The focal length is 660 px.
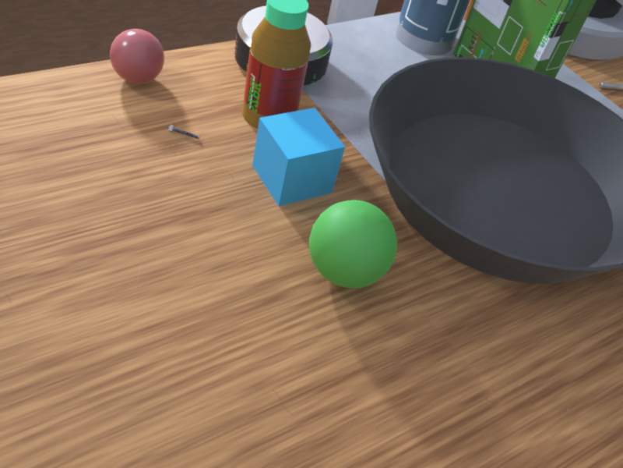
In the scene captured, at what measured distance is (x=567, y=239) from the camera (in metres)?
0.506

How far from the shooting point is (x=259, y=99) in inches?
20.24

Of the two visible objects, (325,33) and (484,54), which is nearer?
(325,33)

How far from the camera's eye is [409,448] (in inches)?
14.59

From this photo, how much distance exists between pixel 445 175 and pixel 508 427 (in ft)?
0.698

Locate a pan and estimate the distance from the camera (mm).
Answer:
[503, 168], 552 mm

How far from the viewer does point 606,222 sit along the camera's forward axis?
52.8 cm

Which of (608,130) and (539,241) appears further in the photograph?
(608,130)

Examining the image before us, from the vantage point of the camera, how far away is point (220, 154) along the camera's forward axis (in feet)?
1.662

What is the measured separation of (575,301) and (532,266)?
0.067 m

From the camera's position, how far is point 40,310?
0.387 m

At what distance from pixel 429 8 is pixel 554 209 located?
0.232m

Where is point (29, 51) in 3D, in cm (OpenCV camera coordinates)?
(-83.1, -53.8, 194.9)

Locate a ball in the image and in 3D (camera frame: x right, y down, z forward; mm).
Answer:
(137, 56), at (-135, -138, 515)

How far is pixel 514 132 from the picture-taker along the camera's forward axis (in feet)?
1.931

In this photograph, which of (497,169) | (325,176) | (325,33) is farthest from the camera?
(325,33)

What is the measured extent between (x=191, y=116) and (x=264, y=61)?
0.081 m

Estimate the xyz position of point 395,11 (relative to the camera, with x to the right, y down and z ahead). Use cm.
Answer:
(32.1, -84.5, 251.6)

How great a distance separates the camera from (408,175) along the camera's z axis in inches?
20.58
